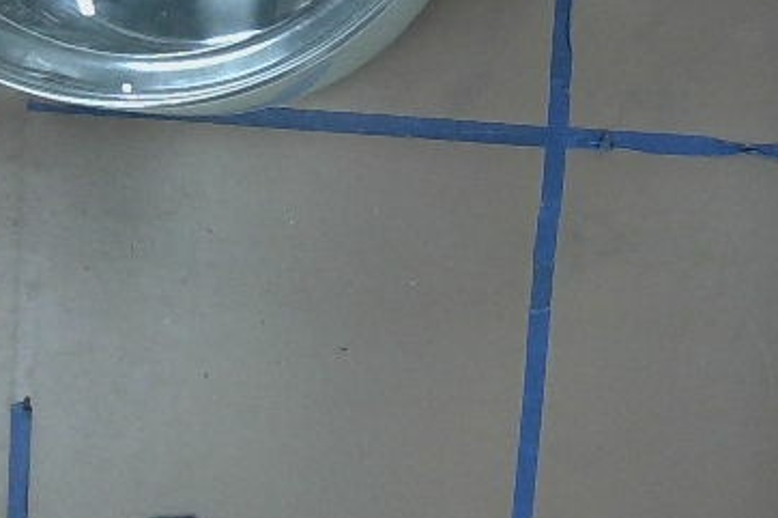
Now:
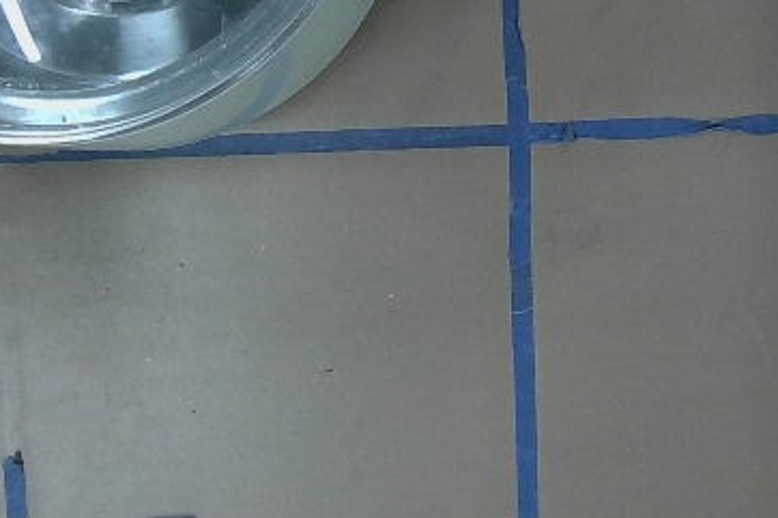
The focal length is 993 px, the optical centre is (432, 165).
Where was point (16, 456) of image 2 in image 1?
[24, 402]
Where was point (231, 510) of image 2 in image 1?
[232, 476]
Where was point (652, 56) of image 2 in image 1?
[695, 75]
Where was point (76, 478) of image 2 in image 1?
[82, 429]
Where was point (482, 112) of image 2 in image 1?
[523, 112]
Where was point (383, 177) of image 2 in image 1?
[418, 165]
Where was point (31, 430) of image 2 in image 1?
[42, 378]
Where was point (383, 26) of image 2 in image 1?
[435, 16]
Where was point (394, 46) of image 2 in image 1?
[443, 36]
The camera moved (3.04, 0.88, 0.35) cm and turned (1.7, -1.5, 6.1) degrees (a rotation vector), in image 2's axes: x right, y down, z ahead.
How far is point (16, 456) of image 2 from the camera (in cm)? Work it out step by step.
Same point in image 1: (24, 402)
Lens distortion: small
Without the rotation = (24, 402) rotated by (-1.7, 1.5, -6.1) degrees = (80, 471)
Parallax in x = 80 - 16 = 64 px
Pixels from centre = 80 - 432 = -352 px
Depth = (focal length · move right - pixels from centre · move ahead) / parallax = (993 · 3.04 - (-352) · 0.35) / 64 = (3018.72 - (-123.2)) / 64 = 3141.92 / 64 = 49.1 cm
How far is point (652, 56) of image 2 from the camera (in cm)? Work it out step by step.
Same point in image 1: (695, 75)
Lens distortion: small
Without the rotation = (695, 75) rotated by (-1.7, 1.5, -6.1) degrees = (713, 75)
Parallax in x = 713 - 652 = 61 px
Pixels from centre = 713 - 432 = 281 px
Depth = (focal length · move right - pixels from centre · move ahead) / parallax = (993 · 3.04 - 281 · 0.35) / 61 = (3018.72 - 98.35) / 61 = 2920.37 / 61 = 47.9 cm
